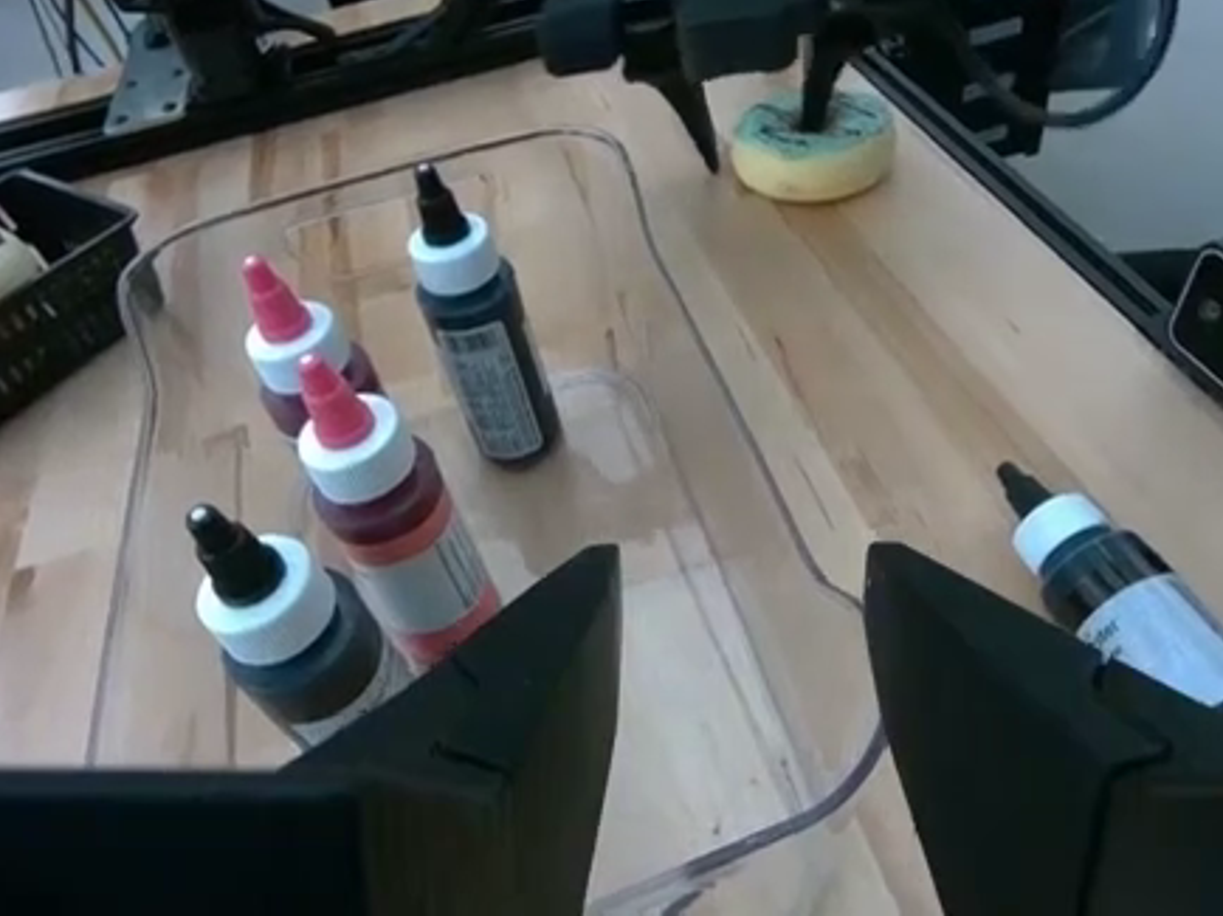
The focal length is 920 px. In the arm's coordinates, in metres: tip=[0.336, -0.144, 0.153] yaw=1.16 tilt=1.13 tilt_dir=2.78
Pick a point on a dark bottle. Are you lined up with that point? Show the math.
Dark bottle: at (1120, 596)
Spot straight below the gripper: below the image
Offset right in the image: about 0.101 m
Offset up in the image: about 0.078 m
Image right, in the arm's axes = (cos(yaw), sin(yaw)) = (cos(1.16), sin(1.16)) = (0.399, 0.917)
Image up, in the arm's axes = (-sin(yaw), cos(yaw)) = (-0.917, 0.399)
Move = offset right * image right + offset up * image up = 0.101 * (0.399, 0.917) + 0.078 * (-0.917, 0.399) = (-0.031, 0.124) m
Goal = tip + move = (0.336, -0.144) + (-0.031, 0.124) = (0.305, -0.020) m
Distance to move = sqrt((-0.031)^2 + 0.124^2) = 0.128 m
Lined up (within 0.02 m)? 0.128 >= 0.02, so no
